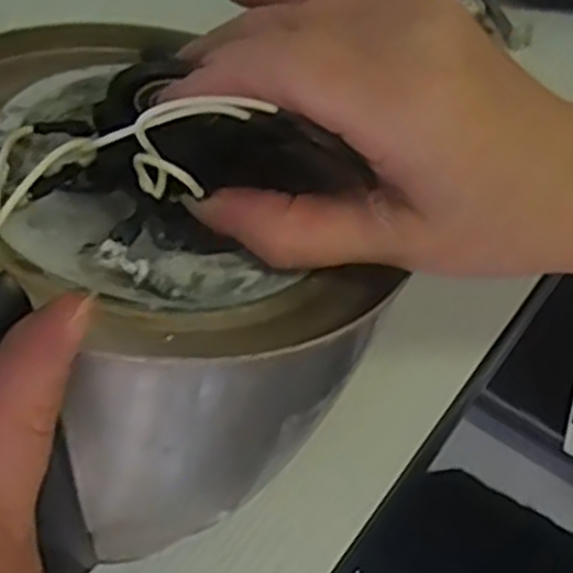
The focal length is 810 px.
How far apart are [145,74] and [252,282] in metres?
0.067

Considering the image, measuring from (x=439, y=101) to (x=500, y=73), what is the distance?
3.3 cm

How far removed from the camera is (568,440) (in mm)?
967

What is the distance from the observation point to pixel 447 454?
3.649 feet

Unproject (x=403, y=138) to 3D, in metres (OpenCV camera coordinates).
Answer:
(0.027, -0.035, 0.185)

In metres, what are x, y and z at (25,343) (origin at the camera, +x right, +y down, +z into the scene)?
(-0.052, 0.011, 0.174)

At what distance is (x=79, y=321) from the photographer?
175 mm

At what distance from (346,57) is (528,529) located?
1.503 ft

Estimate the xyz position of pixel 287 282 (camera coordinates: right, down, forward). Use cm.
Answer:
(0.1, -0.1, 22.4)

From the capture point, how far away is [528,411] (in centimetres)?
102.6

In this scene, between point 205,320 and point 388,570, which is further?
point 388,570

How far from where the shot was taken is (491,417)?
1.061 metres

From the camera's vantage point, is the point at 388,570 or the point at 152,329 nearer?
the point at 152,329

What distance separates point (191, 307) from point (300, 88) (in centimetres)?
6.3

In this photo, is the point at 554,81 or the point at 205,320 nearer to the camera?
the point at 205,320

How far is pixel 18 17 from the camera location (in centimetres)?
59.0

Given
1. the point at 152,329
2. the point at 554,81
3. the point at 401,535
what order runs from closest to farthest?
the point at 152,329, the point at 554,81, the point at 401,535

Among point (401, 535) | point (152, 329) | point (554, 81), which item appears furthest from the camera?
point (401, 535)

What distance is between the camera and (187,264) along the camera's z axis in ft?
0.687

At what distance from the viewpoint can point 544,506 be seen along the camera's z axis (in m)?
1.078

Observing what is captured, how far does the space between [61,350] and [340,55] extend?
0.092 meters

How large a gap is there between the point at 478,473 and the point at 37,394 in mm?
1005

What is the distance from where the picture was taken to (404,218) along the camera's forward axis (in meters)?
0.204
